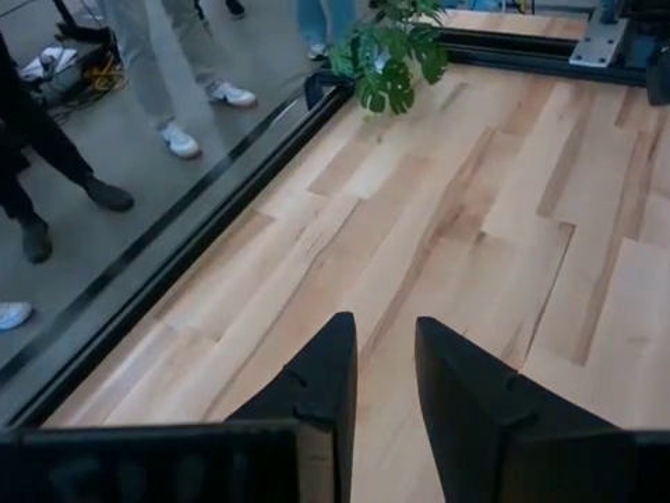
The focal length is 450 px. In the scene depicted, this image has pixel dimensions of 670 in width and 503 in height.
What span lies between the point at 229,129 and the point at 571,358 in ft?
7.224

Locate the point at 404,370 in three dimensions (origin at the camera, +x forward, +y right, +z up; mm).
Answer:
(390, 60, -104)

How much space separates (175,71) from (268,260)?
2336 mm

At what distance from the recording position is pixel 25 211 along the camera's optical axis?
1889 millimetres

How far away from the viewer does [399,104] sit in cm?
61.9

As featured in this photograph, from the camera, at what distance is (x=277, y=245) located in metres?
0.517

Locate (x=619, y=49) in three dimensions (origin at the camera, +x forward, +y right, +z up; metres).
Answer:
(0.583, 0.376, 0.267)

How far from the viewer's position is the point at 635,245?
1.403ft

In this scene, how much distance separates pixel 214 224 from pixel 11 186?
5.687 ft

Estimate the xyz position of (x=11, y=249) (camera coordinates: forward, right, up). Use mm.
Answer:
(1976, -1393, 9)

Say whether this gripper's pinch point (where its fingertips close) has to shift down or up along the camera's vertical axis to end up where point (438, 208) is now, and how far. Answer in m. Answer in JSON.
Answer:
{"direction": "up", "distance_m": 0.068}

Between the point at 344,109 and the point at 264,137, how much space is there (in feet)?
5.291

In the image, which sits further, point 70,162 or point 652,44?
point 70,162

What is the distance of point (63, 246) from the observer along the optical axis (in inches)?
76.06

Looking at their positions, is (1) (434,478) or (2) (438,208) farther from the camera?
(2) (438,208)

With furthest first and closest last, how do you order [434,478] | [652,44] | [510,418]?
[652,44] > [434,478] > [510,418]

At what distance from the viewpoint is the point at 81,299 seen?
1713 millimetres

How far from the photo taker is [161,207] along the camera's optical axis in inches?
78.35

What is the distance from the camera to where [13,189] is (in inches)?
72.12

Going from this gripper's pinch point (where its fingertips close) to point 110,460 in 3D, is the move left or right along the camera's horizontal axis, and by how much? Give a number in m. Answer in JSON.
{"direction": "left", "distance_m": 0.031}

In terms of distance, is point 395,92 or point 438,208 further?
point 395,92

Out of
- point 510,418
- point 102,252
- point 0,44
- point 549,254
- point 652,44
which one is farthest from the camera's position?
point 102,252

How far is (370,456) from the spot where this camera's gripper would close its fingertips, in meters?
0.278

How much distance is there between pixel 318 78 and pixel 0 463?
70.9cm

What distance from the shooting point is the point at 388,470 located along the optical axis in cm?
34.0

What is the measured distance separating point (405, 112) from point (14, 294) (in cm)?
182.9

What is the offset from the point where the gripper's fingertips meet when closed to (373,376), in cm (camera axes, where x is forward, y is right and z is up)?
(28.2, 2.0, -8.9)
